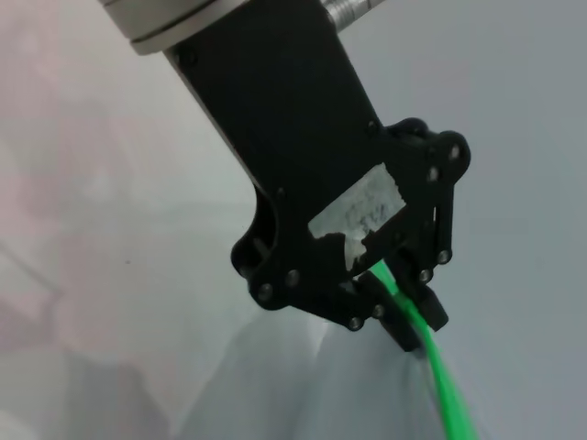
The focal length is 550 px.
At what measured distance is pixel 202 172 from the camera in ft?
1.298

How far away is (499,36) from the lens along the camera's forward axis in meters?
0.476

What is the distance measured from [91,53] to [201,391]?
0.732 ft

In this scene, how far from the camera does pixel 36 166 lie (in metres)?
0.298

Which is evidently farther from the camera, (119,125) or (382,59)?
(382,59)

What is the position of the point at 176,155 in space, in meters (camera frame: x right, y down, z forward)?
(-0.085, -0.045, 0.383)

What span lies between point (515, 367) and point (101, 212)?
12.09 inches

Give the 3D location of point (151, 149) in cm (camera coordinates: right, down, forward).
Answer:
(-9.7, -4.7, 36.7)

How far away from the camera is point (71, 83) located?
0.337 meters

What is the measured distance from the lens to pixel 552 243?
0.416 m

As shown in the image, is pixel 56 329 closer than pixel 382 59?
Yes

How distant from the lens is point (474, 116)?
47.3 cm

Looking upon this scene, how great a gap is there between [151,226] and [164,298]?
45mm

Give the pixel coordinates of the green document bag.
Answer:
(445,387)

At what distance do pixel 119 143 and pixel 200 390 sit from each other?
158mm

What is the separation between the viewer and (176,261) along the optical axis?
0.348 meters

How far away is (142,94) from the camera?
1.247 ft
